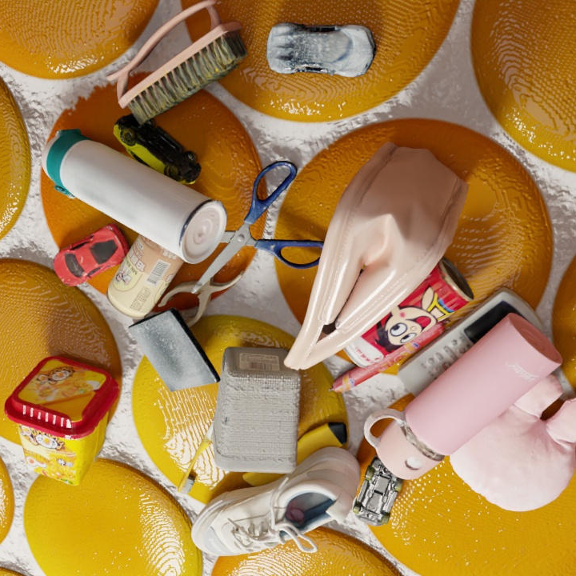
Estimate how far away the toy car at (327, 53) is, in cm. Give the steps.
Edges: (266, 48), (375, 52)
True span: about 10.5 cm
Span in pixels = sqrt((375 - 266)^2 + (52 - 48)^2) = 109 px
Focal length: about 730 px
Distance from the camera = focal length * true span / span in pixels = 730 * 10.5 / 109 = 70.3 cm
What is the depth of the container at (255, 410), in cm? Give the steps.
Edges: (255, 347), (256, 472)
True span: about 13.9 cm
Span in pixels = sqrt((256 - 255)^2 + (472 - 347)^2) = 125 px
Distance from the camera = focal length * true span / span in pixels = 730 * 13.9 / 125 = 81.2 cm
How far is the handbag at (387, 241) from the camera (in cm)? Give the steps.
Edges: (419, 148), (308, 367)
True span: about 23.2 cm
Span in pixels = sqrt((419 - 308)^2 + (367 - 148)^2) = 246 px
Distance from the camera = focal length * true span / span in pixels = 730 * 23.2 / 246 = 68.8 cm
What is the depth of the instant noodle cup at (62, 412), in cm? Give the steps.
Edges: (76, 360), (38, 474)
True span: about 14.8 cm
Span in pixels = sqrt((76 - 38)^2 + (474 - 360)^2) = 120 px
Distance from the camera = focal length * true span / span in pixels = 730 * 14.8 / 120 = 90.0 cm
